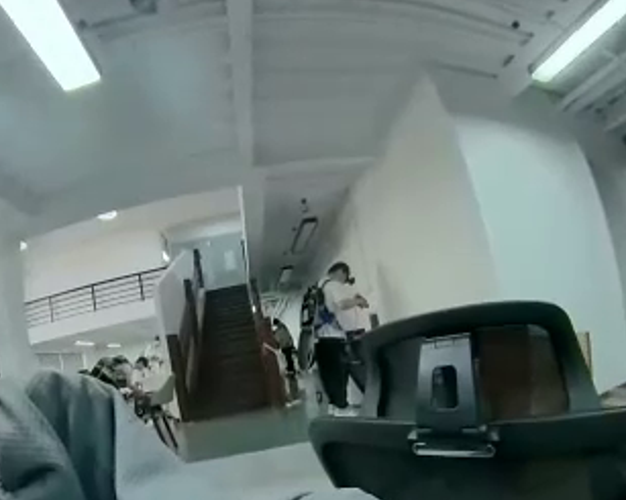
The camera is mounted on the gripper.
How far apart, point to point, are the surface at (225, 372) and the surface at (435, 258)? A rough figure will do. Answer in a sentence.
The vector from the surface at (225, 372) to the surface at (435, 258) has a length of 4.1 metres.
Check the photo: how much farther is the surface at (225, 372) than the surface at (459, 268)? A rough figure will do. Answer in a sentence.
Subtracting the depth of the surface at (459, 268) from that of the surface at (225, 372) gives 2.8 metres.
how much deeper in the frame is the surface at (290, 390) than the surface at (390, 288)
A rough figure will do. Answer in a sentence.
In this image, the surface at (290, 390) is behind the surface at (390, 288) by roughly 0.9 metres.
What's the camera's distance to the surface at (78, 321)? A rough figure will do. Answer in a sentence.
The depth of the surface at (78, 321) is 5.6 metres.
